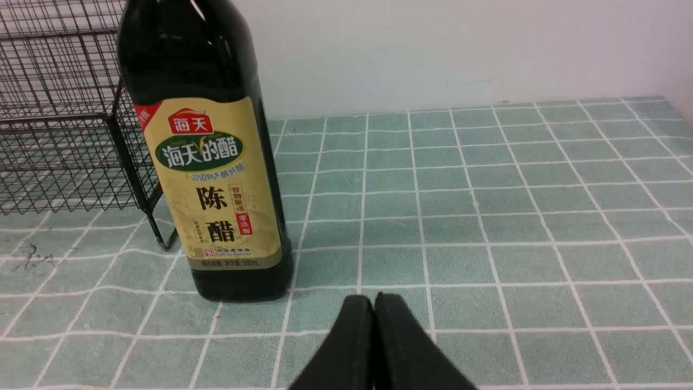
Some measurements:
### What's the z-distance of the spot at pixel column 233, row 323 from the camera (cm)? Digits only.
33

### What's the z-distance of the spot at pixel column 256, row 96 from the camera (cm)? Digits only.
27

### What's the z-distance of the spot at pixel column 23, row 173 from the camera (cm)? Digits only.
54

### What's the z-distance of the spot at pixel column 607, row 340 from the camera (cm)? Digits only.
29

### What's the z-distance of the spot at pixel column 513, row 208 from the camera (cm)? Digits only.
41

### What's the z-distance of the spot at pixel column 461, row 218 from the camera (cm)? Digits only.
40

